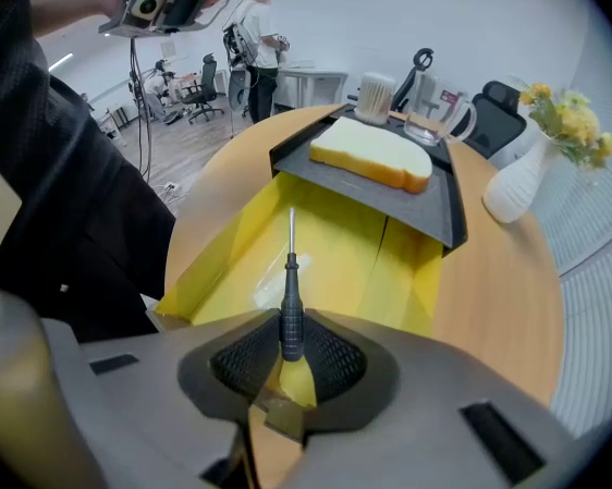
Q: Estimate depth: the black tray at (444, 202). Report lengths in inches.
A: I'd estimate 6.0 inches.
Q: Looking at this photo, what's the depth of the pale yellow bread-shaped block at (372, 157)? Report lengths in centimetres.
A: It's about 14.7 centimetres away.
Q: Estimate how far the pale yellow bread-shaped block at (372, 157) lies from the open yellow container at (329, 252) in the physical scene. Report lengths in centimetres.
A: Just about 11.1 centimetres.
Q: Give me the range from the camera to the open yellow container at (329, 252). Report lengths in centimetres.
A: Close to 18.3 centimetres.
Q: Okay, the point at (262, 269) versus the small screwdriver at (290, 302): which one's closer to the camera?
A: That's the small screwdriver at (290, 302).
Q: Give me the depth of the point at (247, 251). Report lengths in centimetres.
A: It's 18.0 centimetres away.
